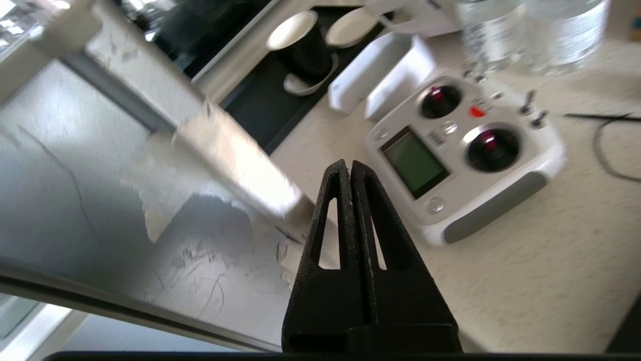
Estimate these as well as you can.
- white remote controller position in the image: (465, 151)
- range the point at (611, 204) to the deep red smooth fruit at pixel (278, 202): no deep red smooth fruit visible
